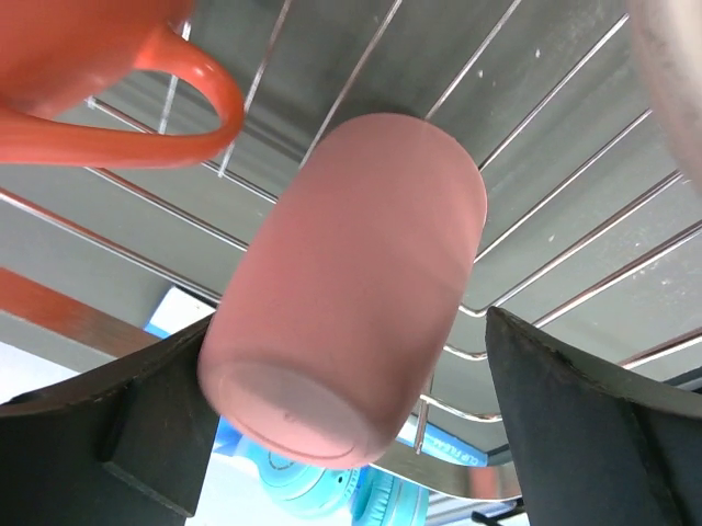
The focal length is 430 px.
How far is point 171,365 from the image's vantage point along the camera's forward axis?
0.100 meters

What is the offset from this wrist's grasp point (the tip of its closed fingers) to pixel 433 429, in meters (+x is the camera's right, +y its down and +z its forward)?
(0.067, 0.126, 0.225)

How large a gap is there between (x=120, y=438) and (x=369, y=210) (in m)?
0.079

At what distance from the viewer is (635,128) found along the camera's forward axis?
170mm

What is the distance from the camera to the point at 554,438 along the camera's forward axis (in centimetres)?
9.5

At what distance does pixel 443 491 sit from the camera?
0.567 ft

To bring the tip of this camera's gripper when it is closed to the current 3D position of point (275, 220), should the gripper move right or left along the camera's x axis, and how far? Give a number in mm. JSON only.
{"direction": "left", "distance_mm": 25}

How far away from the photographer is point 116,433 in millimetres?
78

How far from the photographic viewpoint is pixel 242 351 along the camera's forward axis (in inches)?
3.85

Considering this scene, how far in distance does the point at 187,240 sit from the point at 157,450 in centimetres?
19.0

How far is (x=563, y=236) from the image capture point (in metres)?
0.213

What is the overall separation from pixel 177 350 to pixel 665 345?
0.506ft

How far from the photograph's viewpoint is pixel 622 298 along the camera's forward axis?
0.774 feet

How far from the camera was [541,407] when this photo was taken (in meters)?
0.102

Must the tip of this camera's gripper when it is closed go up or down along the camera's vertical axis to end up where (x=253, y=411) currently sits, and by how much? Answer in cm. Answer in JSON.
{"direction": "down", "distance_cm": 1.8}

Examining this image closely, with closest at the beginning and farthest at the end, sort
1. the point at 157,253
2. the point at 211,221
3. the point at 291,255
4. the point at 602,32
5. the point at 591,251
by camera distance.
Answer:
the point at 291,255 < the point at 602,32 < the point at 591,251 < the point at 211,221 < the point at 157,253

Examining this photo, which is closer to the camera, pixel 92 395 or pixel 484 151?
pixel 92 395

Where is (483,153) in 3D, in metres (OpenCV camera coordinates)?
(0.056, -0.049, 0.190)

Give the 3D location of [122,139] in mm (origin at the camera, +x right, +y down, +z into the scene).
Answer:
(-57, -30, 103)

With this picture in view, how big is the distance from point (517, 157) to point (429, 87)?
0.050 m

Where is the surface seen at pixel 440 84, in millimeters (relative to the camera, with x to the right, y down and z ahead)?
(34, -72, 172)

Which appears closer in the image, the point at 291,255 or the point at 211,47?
the point at 291,255

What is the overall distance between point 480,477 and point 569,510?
0.329ft

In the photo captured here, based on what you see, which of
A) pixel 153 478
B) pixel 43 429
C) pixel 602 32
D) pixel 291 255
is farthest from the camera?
pixel 602 32

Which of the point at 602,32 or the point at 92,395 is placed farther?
the point at 602,32

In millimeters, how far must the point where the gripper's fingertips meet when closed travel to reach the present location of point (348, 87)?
97

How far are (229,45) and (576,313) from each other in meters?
0.230
